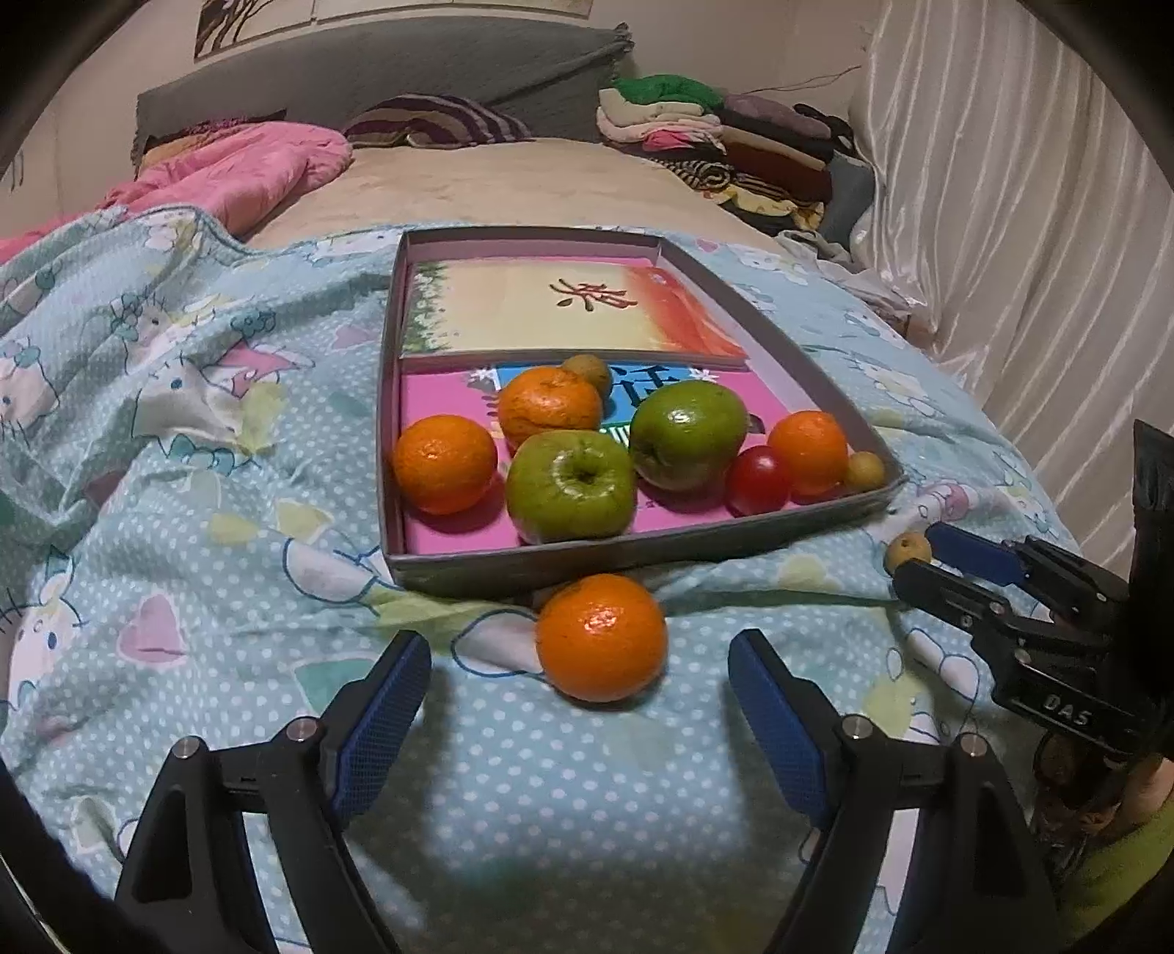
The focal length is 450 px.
1. If I drag the green apple-like fruit at (569, 481) straight away from the red cherry tomato at (756, 478), which way does it move in the image, right or left? Return JSON.
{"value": "left"}
2. If the red cherry tomato at (756, 478) and the green apple-like fruit at (569, 481) swapped places, which way would the red cherry tomato at (756, 478) have to move across the image, right or left? Return JSON.
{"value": "left"}
